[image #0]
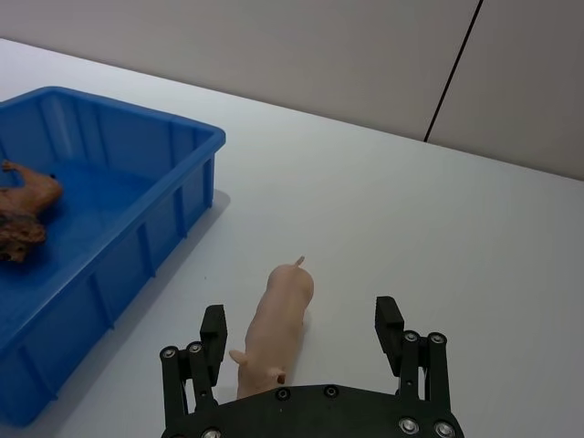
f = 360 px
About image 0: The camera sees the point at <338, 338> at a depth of 0.251 m.
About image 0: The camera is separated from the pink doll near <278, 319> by 0.195 m.
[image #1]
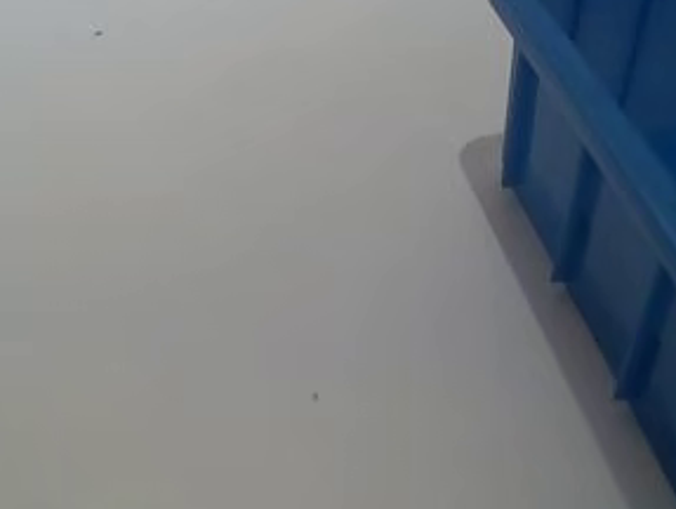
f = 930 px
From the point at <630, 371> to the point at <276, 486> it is 0.096 m.
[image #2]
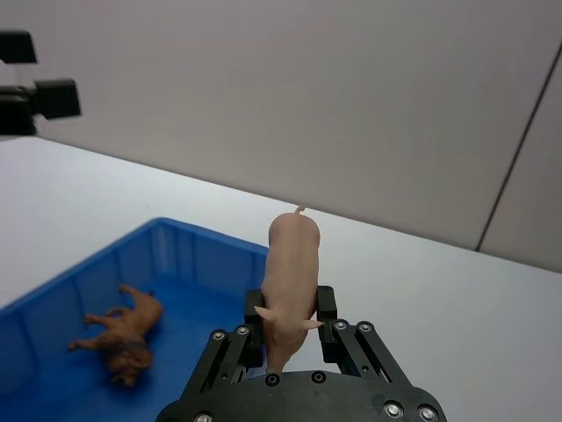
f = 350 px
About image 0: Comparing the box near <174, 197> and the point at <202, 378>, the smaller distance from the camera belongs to the point at <202, 378>.
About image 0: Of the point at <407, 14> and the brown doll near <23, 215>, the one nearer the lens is the brown doll near <23, 215>.
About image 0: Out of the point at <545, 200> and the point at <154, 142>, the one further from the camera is the point at <545, 200>.
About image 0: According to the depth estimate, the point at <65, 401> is 0.193 m from the camera.
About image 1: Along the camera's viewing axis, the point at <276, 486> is 0.237 m out.
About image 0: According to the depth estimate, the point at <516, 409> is 0.225 m from the camera.
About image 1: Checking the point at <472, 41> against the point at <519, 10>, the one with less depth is the point at <519, 10>.
